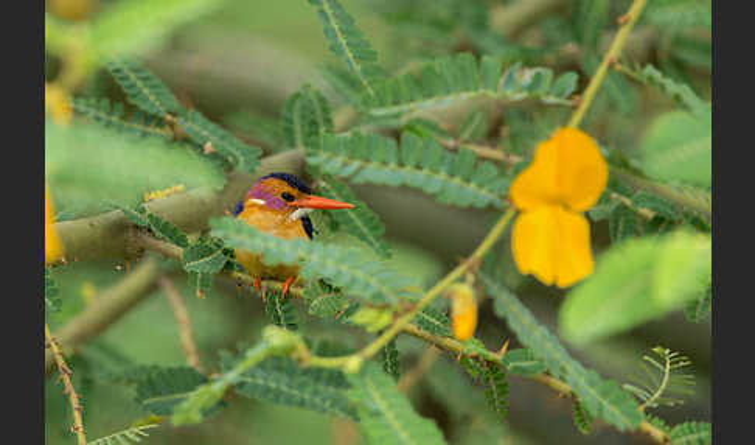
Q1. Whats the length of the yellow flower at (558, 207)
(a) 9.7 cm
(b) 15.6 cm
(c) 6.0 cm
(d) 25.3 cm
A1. (c)

